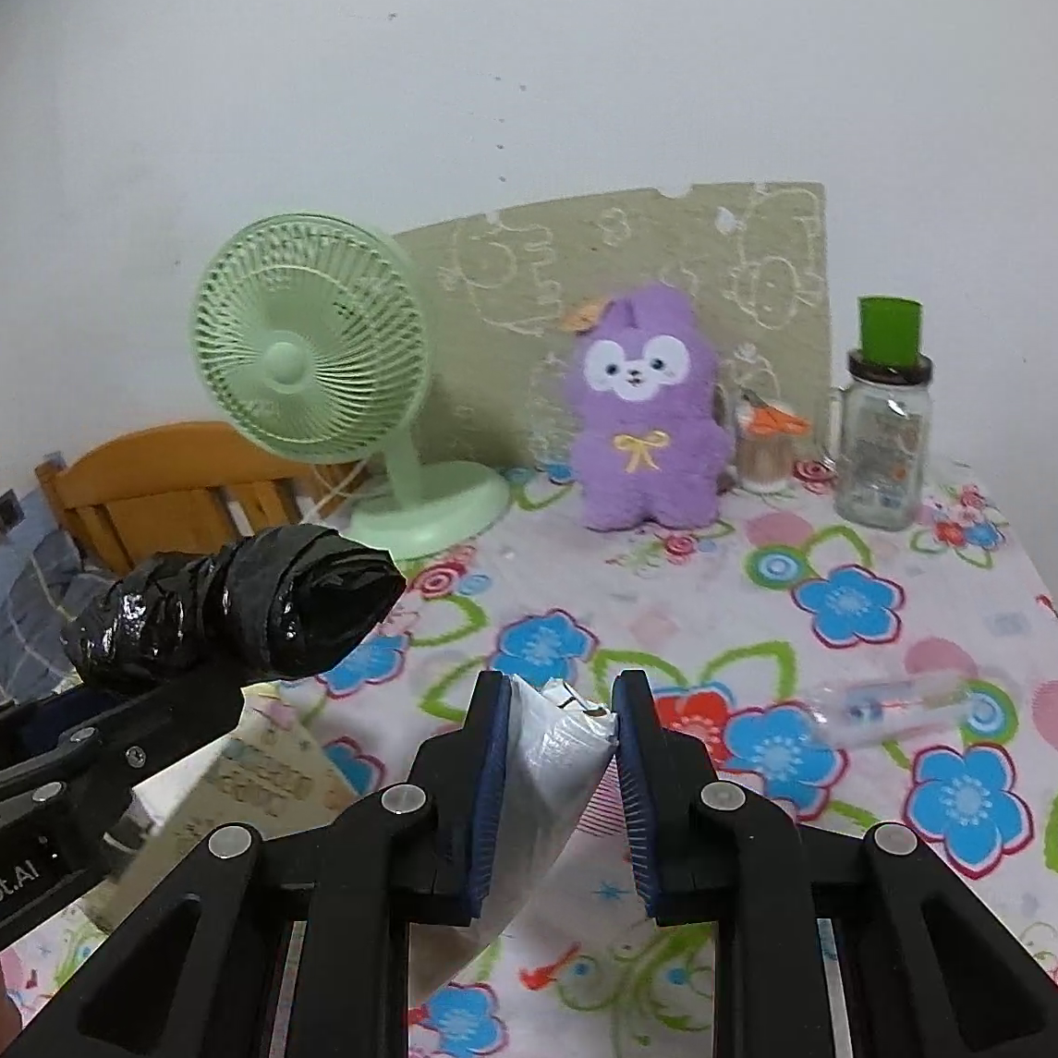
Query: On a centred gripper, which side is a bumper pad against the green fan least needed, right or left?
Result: Right.
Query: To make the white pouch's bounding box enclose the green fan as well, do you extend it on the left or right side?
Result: Left.
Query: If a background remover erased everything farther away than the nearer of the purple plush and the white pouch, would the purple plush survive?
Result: No.
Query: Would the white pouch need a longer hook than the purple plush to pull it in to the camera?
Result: No.
